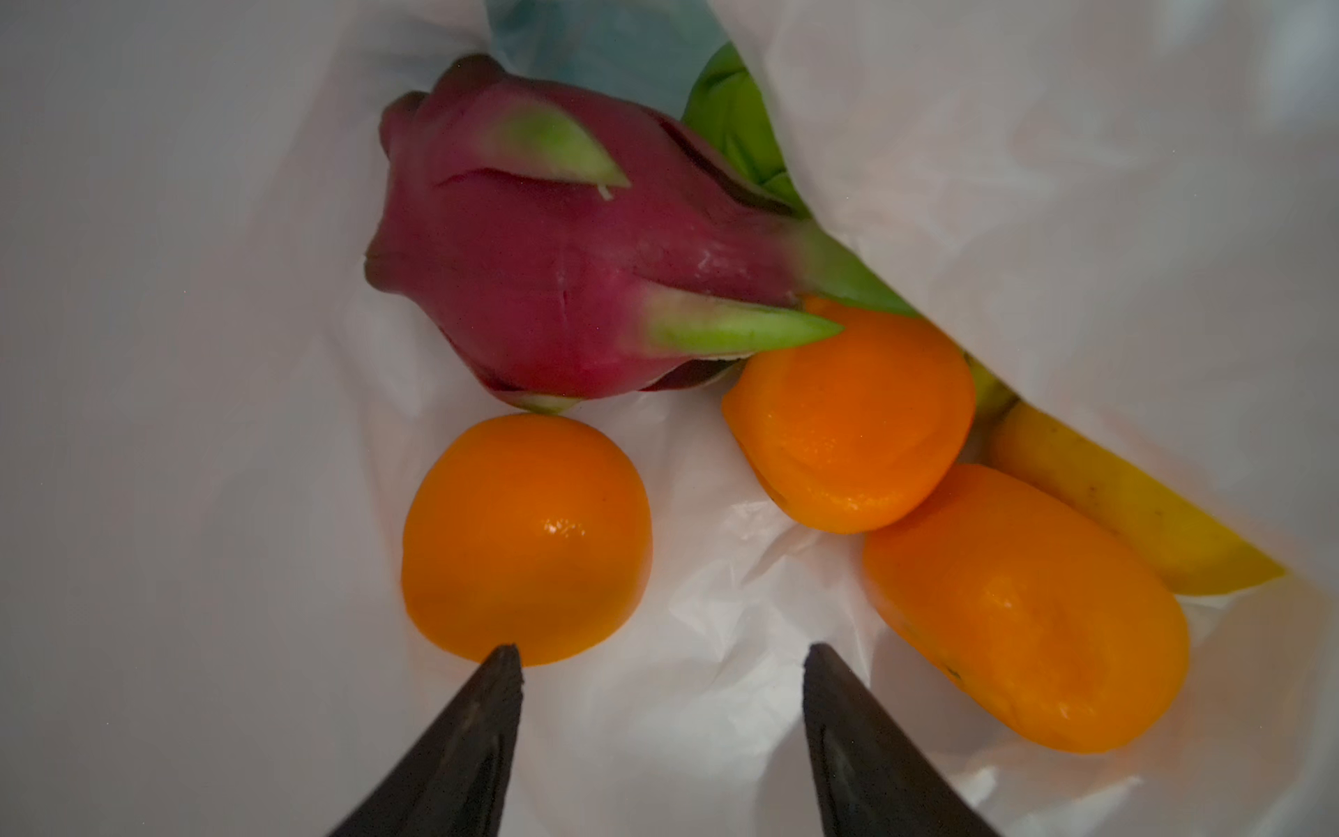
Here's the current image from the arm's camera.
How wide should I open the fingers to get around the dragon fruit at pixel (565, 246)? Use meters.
0.112 meters wide.

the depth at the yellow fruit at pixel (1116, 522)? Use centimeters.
The yellow fruit at pixel (1116, 522) sits about 12.3 centimeters away.

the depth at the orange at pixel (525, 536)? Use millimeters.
Maybe 127 millimeters.

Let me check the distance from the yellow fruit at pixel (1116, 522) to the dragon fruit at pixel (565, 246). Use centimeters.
15.5 centimeters or so.

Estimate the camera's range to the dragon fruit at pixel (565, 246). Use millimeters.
Around 109 millimeters.

